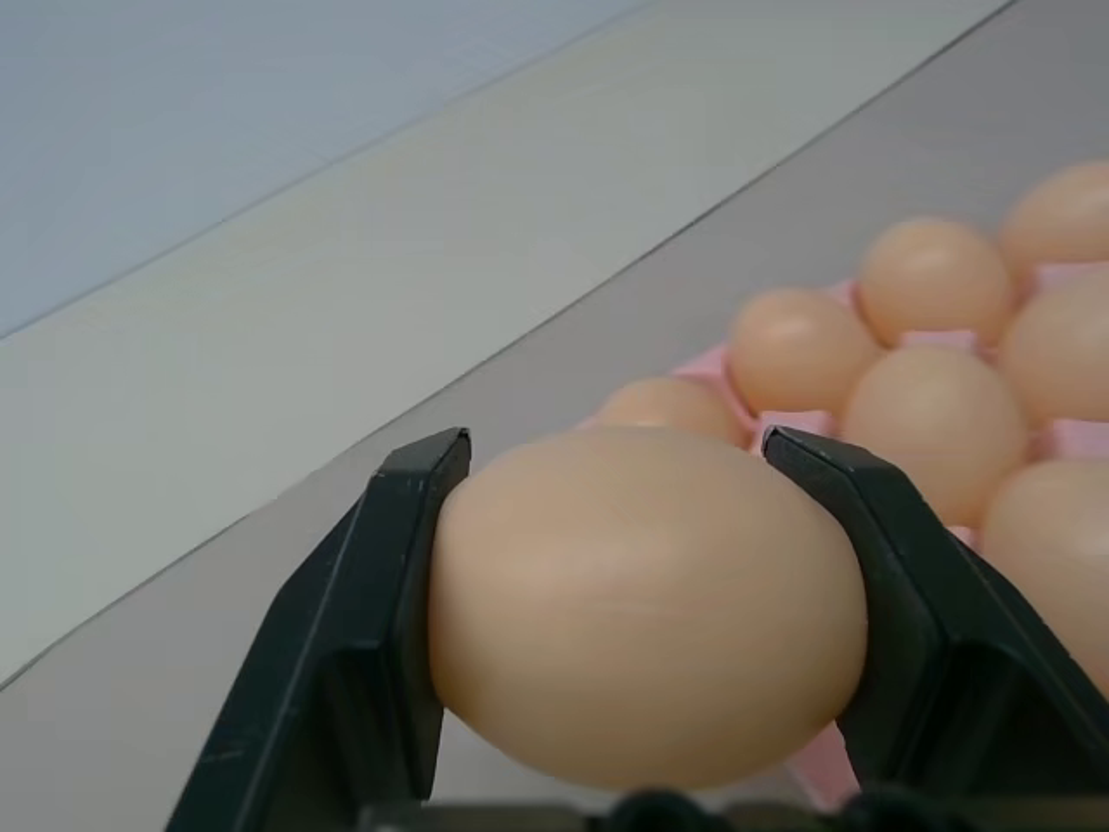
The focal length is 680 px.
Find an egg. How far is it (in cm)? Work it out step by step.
Position in the image: (648, 605)
Opposite edges: (430, 607), (863, 607)
Size in the image = 863 - 430 = 433 px
Actual size ~ 4.4 cm
Depth = focal length * actual size / size in the image = 680 * 4.4 / 433 = 6.9 cm
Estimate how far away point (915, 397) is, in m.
0.149
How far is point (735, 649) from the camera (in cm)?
6.3
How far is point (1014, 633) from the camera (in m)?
0.062
